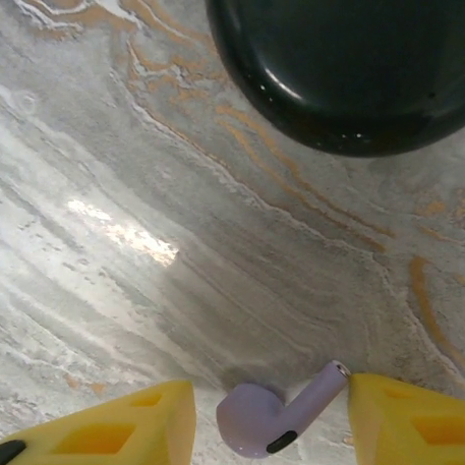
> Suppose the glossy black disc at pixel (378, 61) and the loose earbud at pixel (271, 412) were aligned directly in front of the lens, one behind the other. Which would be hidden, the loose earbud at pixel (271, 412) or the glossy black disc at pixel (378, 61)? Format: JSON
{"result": "the loose earbud"}
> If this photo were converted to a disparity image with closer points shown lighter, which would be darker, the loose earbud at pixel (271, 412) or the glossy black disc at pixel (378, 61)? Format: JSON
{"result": "the loose earbud"}
